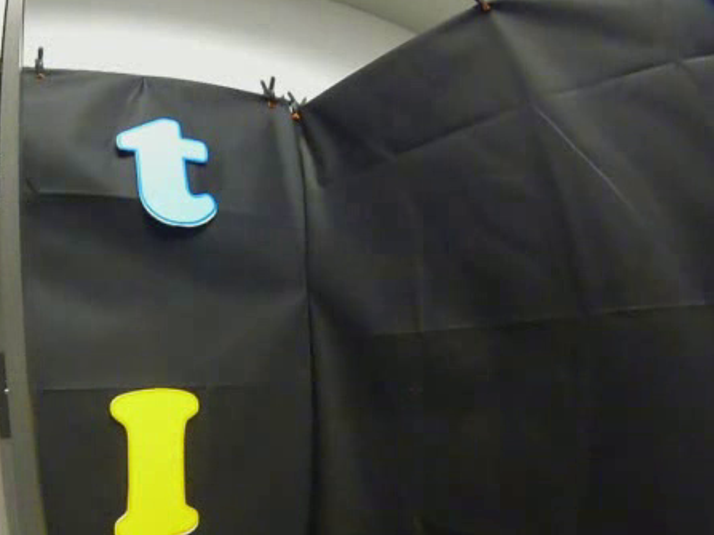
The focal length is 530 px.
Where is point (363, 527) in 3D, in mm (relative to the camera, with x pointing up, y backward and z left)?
(-561, -905, -53)

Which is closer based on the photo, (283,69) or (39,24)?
(39,24)

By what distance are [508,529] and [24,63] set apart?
137.3 centimetres

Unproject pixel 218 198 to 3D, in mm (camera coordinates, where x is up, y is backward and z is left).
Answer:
(168, -1060, 283)

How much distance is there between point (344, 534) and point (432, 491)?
0.857 ft

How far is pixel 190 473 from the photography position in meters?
0.845

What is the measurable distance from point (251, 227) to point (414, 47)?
57.8 centimetres

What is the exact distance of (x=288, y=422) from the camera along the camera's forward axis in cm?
101.0

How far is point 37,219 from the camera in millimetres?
801

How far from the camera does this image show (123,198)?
925 millimetres

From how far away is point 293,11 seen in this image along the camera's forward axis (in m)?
1.504

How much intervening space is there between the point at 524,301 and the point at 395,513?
48.7 centimetres

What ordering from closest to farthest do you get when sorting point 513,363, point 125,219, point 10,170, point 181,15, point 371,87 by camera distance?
point 10,170, point 513,363, point 125,219, point 371,87, point 181,15

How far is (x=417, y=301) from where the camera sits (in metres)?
0.927

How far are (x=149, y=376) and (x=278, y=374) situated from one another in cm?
27.9

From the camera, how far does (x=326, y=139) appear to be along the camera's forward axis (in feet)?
3.876

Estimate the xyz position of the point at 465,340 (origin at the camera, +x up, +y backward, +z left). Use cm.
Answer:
(-12.3, -83.6, -18.4)

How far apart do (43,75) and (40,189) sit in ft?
1.167

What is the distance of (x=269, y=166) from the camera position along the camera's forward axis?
1.181 metres

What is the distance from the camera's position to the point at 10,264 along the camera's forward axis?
303mm

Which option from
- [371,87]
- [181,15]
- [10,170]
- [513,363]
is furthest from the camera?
[181,15]

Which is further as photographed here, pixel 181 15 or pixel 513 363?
pixel 181 15

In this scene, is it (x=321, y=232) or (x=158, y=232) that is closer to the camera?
(x=158, y=232)
